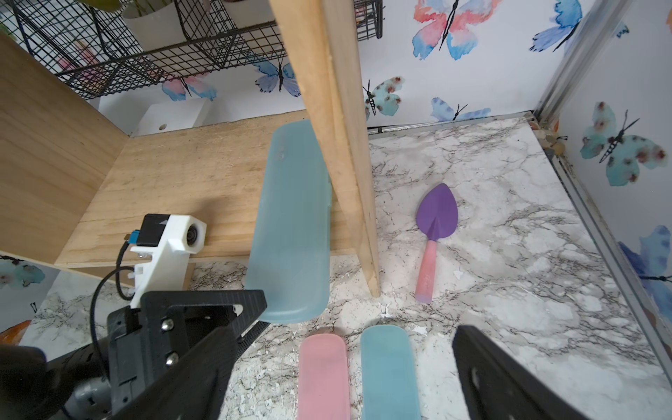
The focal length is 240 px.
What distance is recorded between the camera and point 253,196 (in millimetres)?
276

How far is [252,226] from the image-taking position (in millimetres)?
257

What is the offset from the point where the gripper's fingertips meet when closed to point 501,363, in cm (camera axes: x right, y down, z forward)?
(5.0, -0.6, -2.3)

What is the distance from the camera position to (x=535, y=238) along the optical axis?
0.40m

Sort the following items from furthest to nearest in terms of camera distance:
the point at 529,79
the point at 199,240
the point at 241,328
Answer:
the point at 529,79
the point at 199,240
the point at 241,328

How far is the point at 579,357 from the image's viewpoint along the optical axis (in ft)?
1.04

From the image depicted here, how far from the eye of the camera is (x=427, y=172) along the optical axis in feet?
1.65

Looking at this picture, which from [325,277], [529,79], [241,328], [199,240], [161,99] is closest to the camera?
[241,328]

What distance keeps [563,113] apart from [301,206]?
623 millimetres

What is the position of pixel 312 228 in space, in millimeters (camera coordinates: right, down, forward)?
(-23, 17, 215)

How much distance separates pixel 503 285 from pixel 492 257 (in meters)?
0.04

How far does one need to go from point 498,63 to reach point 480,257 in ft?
1.20

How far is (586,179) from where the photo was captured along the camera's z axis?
1.525 ft

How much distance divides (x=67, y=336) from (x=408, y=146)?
31.88 inches

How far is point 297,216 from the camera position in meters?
0.22

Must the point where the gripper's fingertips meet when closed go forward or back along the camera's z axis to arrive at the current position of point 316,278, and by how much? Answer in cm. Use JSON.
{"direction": "forward", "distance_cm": 9.8}

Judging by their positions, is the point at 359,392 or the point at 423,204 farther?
the point at 423,204

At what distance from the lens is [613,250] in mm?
396

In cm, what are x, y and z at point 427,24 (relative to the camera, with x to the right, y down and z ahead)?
(16.3, -31.1, 42.5)

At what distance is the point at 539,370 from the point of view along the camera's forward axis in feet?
1.05

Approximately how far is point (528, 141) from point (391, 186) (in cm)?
29.7

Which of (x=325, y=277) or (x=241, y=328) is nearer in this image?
(x=241, y=328)

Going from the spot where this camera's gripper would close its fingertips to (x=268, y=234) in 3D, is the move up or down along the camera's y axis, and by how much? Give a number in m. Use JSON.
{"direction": "up", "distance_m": 0.028}

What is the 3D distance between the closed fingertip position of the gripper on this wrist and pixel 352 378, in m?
0.32

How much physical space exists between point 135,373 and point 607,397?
0.51m

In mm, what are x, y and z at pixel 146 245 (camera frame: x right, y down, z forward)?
(-167, 30, 204)

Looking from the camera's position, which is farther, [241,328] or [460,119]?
[460,119]
